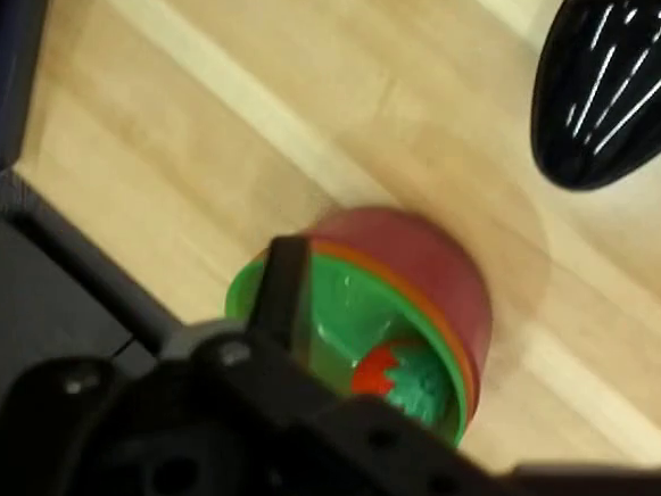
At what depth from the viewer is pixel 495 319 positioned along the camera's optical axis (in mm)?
392

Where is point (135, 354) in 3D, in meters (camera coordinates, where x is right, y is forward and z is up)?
(-0.589, 2.633, -0.321)

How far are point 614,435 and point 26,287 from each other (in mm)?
2446

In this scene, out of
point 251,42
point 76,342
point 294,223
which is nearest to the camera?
point 251,42

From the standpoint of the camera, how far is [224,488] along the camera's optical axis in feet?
0.39

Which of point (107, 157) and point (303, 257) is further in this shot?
point (107, 157)

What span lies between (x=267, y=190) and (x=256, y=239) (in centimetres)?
3.6

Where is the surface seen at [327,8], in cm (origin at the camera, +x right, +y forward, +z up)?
(-0.1, 34.6, 10.1)

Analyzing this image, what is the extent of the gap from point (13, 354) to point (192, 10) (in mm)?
2275

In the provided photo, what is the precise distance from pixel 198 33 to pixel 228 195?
91 mm

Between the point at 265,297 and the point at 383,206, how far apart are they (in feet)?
0.86

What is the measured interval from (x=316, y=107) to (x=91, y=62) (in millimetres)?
142

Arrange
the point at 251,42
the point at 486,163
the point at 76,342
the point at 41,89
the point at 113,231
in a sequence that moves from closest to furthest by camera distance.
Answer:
the point at 486,163, the point at 251,42, the point at 41,89, the point at 113,231, the point at 76,342

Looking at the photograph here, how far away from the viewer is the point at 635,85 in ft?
0.88

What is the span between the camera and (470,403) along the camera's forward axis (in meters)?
0.34

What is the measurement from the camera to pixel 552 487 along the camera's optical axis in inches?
3.58

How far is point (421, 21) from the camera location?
1.066ft

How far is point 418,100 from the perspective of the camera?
1.138 feet

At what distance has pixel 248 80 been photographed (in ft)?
1.29

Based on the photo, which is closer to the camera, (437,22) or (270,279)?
(270,279)

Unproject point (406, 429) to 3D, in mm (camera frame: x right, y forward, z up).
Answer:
(8, 92, -20)

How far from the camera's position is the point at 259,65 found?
1.264ft
